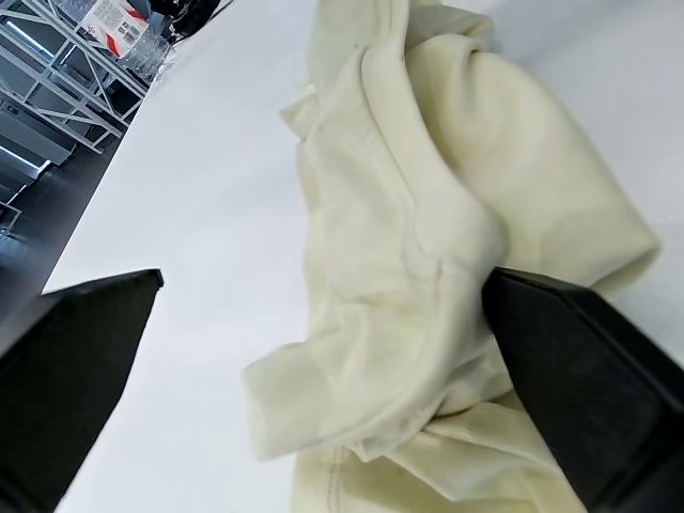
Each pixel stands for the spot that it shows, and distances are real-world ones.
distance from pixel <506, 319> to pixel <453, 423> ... 0.041 m
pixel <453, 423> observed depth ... 0.097 m
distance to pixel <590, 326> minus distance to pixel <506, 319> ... -0.021 m
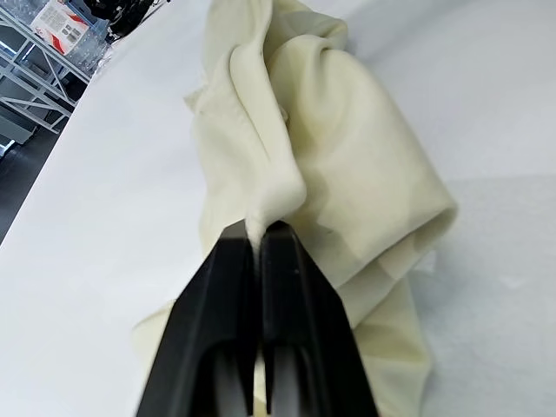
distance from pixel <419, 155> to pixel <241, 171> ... 0.068 m
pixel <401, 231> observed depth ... 0.080 m
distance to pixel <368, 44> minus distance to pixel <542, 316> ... 0.108 m
